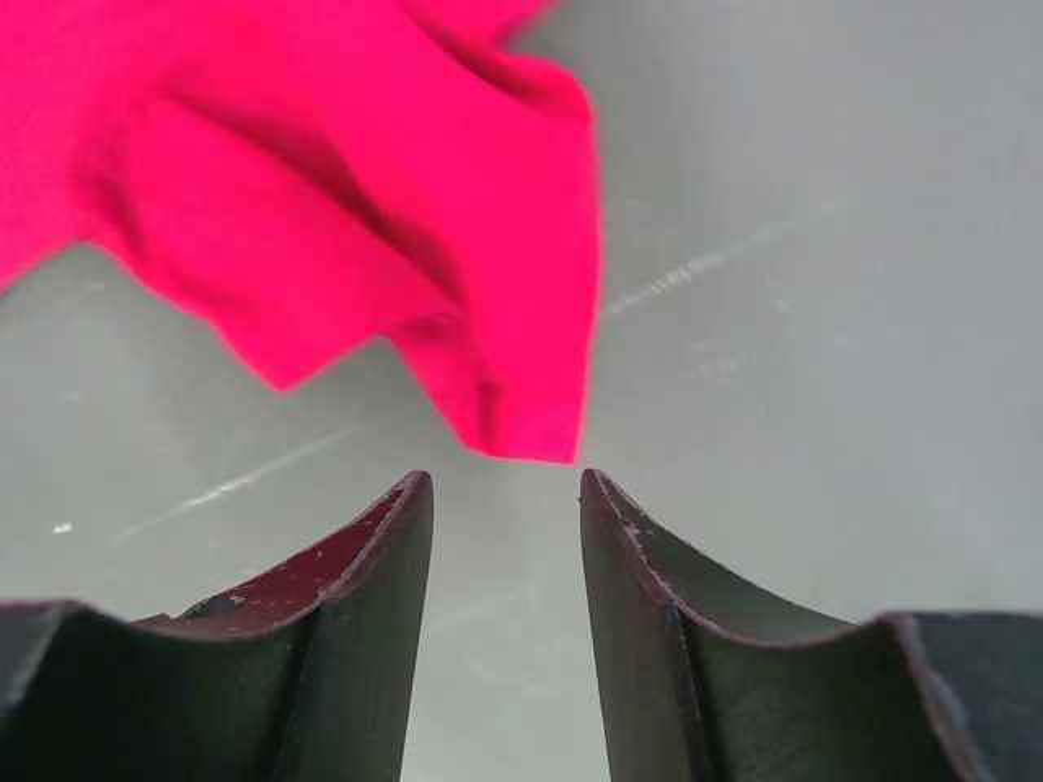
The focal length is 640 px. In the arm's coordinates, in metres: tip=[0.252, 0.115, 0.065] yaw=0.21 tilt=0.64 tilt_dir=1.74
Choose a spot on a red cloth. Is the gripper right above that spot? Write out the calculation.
Red cloth: pixel (331, 175)
Where the gripper would land: (501, 425)
Gap right in the image ≈ -0.047 m
Gap up in the image ≈ 0.072 m
Image right, in the arm's axes = (cos(yaw), sin(yaw)) = (cos(0.21), sin(0.21)) = (0.978, 0.208)
Image up, in the arm's axes = (-sin(yaw), cos(yaw)) = (-0.208, 0.978)
Move = gap right · image right + gap up · image up = -0.047 · (0.978, 0.208) + 0.072 · (-0.208, 0.978) = (-0.061, 0.061) m
Goal = tip + move = (0.252, 0.115) + (-0.061, 0.061) = (0.191, 0.176) m
Length of the move = √((-0.061)² + 0.061²) = 0.086 m
Lined up (within 0.02 m)? 0.086 ≥ 0.02, so no
